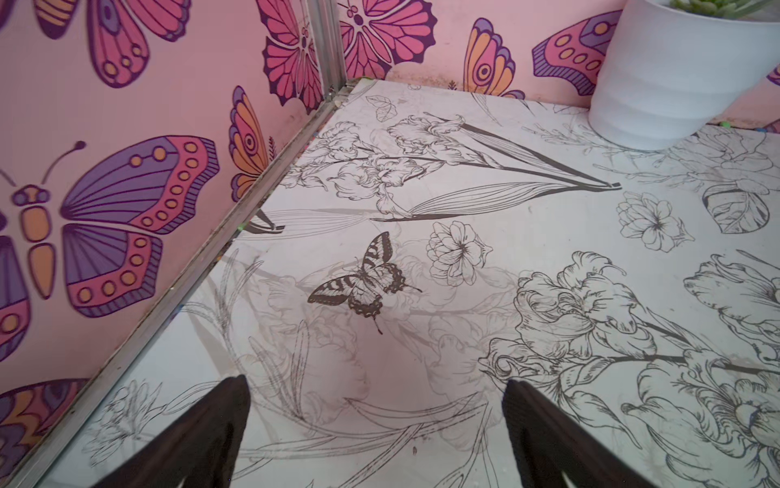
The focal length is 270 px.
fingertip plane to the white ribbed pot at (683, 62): 200 mm
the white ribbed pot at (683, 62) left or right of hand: right
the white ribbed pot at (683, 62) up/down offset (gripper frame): 108 mm up
